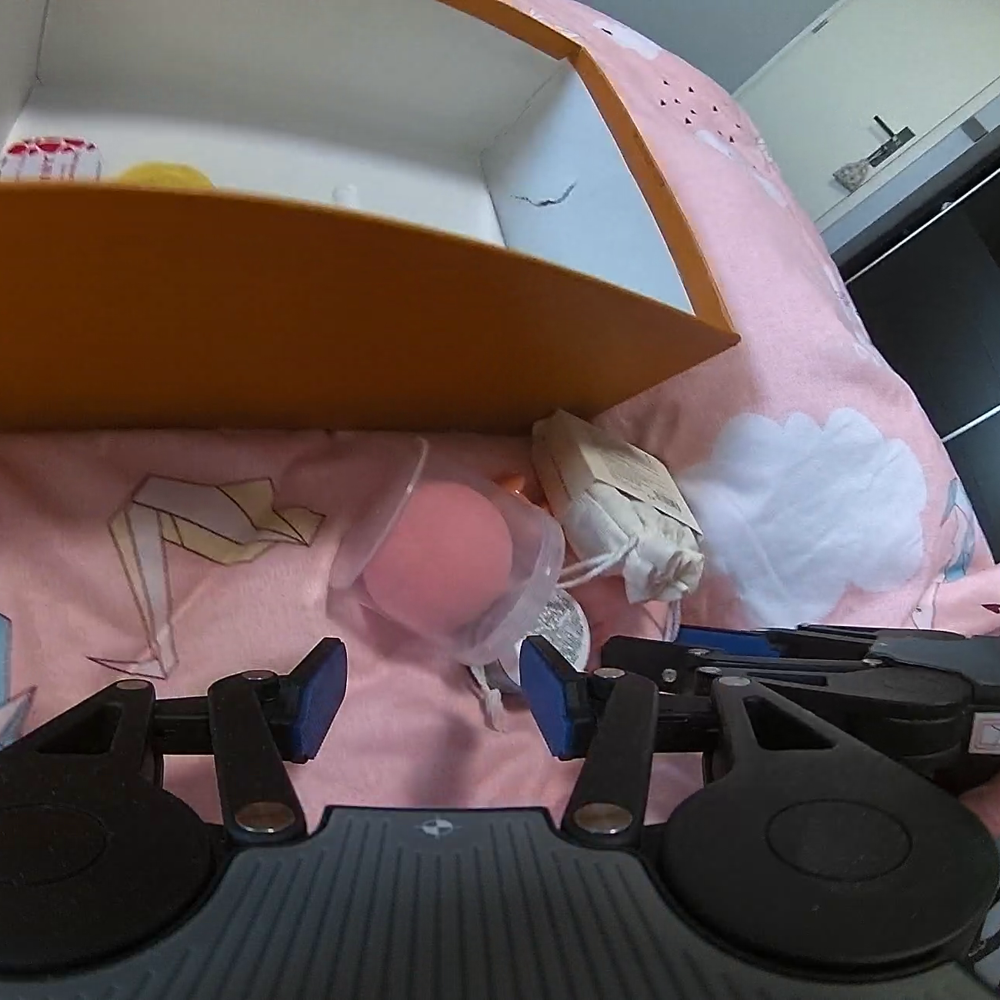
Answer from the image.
Operator: The pink sponge ball at pixel (439, 571) — how wide is it in reality in centimetres? Round it.
Robot: It measures about 4 cm.
Operator: Give me the range from the camera to the pink sponge ball at pixel (439, 571). Give it in centimetres. Round it.
Robot: I'd say 19 cm.
Operator: Measure how far the box at pixel (362, 178) and the pink sponge ball at pixel (439, 571) are from each other. Give it in centimetres. Round it.
Robot: Roughly 23 cm.
